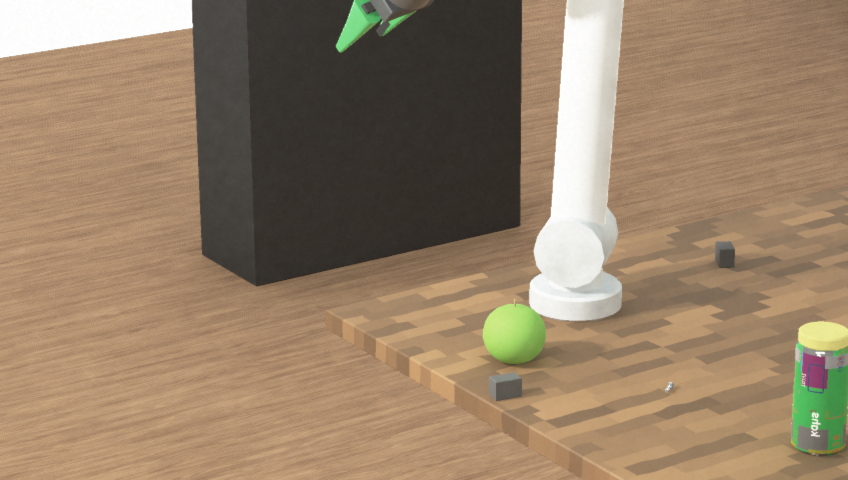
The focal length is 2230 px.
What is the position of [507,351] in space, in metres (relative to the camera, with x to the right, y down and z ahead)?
(0.106, 0.142, 2.847)

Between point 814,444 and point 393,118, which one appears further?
point 393,118

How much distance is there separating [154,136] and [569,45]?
11.838 ft

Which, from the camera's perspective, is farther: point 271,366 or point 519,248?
point 519,248

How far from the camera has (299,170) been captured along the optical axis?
521.4 centimetres

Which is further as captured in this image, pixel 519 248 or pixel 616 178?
pixel 616 178

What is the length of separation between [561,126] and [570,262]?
0.604 feet

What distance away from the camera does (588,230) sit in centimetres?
297.9

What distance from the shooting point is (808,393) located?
2.585m

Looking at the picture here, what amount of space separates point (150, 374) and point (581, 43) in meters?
2.063

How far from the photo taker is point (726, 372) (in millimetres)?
2851

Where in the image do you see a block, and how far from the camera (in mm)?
[724, 254], 3210 mm

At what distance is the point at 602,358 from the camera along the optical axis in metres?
2.898

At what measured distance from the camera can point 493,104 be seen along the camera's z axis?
5478mm

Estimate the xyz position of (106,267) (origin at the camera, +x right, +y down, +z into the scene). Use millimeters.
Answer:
(-764, 66, 5372)

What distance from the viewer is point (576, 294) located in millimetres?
3021

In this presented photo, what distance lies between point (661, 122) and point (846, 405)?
12.952 feet

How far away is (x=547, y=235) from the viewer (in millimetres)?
2996
